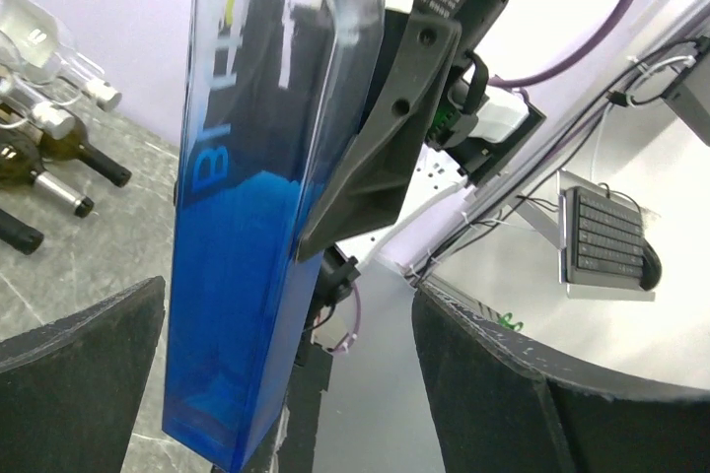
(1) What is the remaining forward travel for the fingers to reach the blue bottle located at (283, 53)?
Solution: 5.9 cm.
